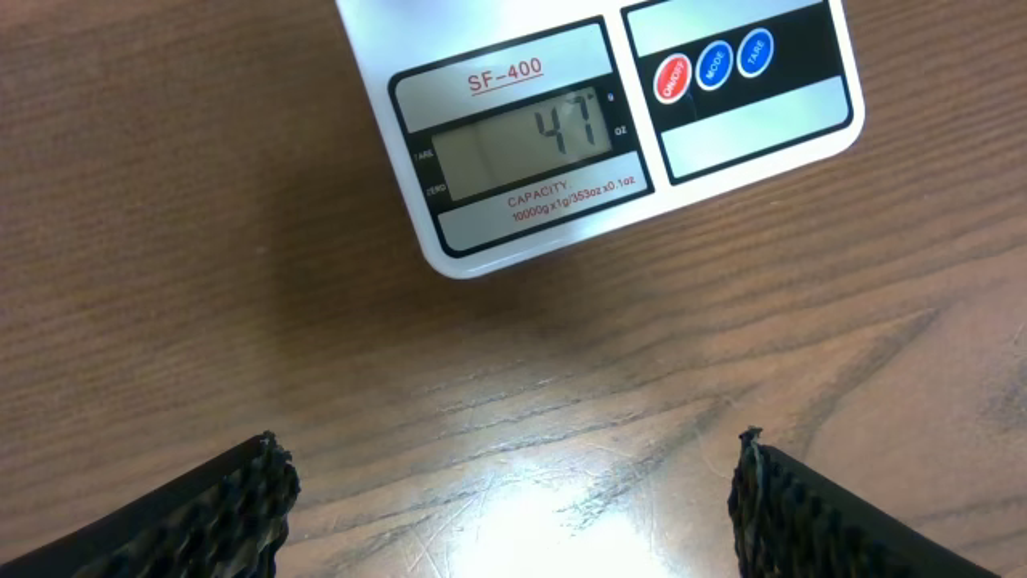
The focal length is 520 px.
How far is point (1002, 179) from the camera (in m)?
0.190
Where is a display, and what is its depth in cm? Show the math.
Pixel: (548, 135)
Opposite edges: (441, 169), (603, 117)
Size in pixels = √((603 - 441)² + (169 - 117)²) = 170 px
Physical size ≈ 5.1 cm
Depth = focal length × physical size / size in pixels = 520 × 5.1 / 170 = 15.6 cm
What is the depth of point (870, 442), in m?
0.181
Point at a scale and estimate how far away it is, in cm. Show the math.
Pixel: (575, 114)
Opposite edges: (384, 138), (856, 138)
Size in pixels = 856 - 384 = 472 px
Physical size ≈ 15.1 cm
Depth = focal length × physical size / size in pixels = 520 × 15.1 / 472 = 16.6 cm
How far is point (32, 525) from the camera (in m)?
0.151
